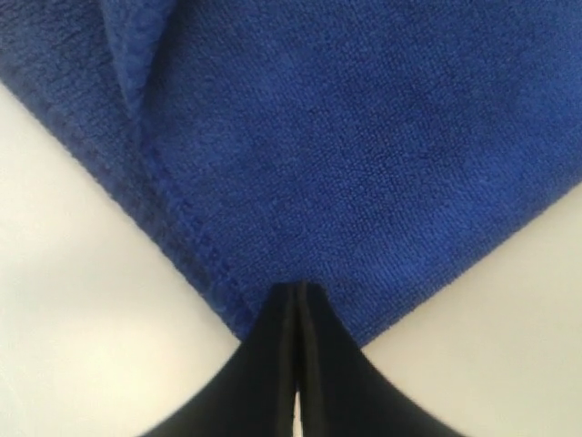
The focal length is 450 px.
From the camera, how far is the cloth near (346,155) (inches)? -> In this image, the depth of the cloth near (346,155) is roughly 4.7 inches.
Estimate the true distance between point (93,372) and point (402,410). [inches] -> A straight line from point (93,372) to point (402,410) would be 3.4 inches long.
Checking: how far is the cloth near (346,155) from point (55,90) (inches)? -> The cloth near (346,155) and point (55,90) are 2.9 inches apart.
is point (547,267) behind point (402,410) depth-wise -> Yes
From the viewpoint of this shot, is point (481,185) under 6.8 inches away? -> Yes
